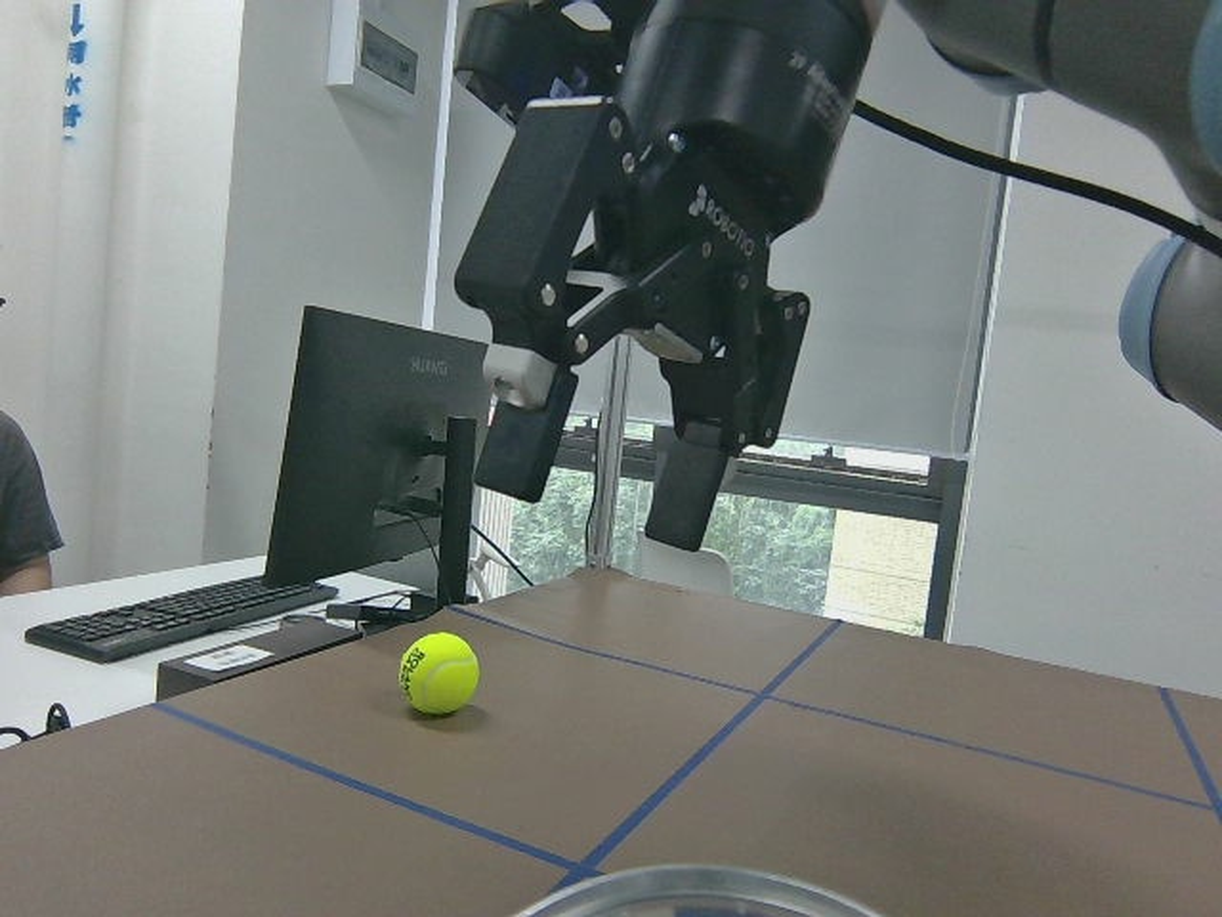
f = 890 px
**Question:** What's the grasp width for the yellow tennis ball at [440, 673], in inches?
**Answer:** 2.7

